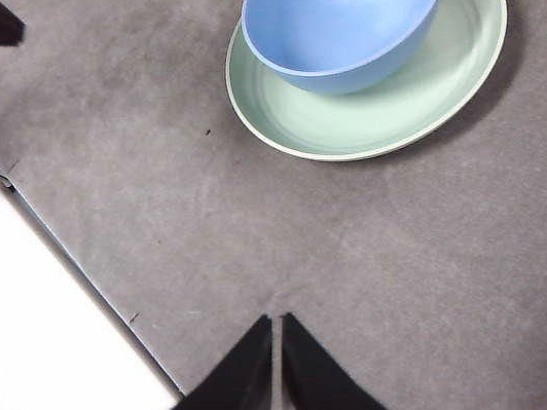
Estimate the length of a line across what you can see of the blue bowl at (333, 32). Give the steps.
Physical span ≈ 11.9 cm
Edge pixels: (243, 33), (425, 33)
Span in pixels = 425 - 243 = 182 px
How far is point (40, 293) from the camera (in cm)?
37.6
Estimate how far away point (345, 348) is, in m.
0.28
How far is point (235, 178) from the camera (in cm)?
35.4
